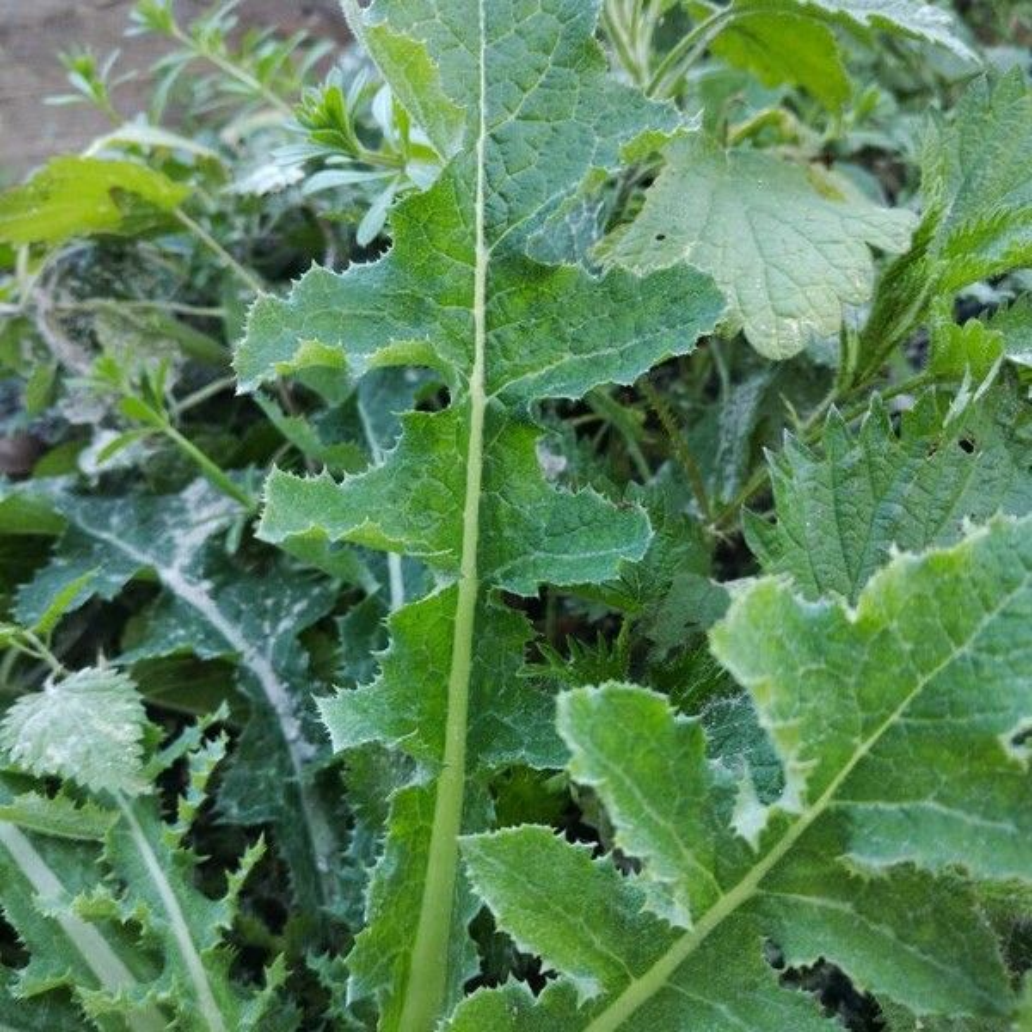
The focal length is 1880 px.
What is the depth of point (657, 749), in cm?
39.7
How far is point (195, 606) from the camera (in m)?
0.561
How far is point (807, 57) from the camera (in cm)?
54.2
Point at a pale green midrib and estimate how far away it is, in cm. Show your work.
Position in the image: (774, 853)
Edges: (606, 1029), (1029, 575)
Size in pixels = sqrt((1029 - 606)^2 + (1029 - 575)^2) = 621 px
Physical size: about 13.7 cm
Depth = focal length * physical size / size in pixels = 1880 * 13.7 / 621 = 41.5 cm
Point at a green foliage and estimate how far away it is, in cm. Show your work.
Position in the image: (769, 241)
Edges: (645, 200), (872, 276)
Size in pixels = sqrt((872 - 645)^2 + (276 - 200)^2) = 239 px
Physical size: about 6.2 cm
Depth = focal length * physical size / size in pixels = 1880 * 6.2 / 239 = 48.8 cm
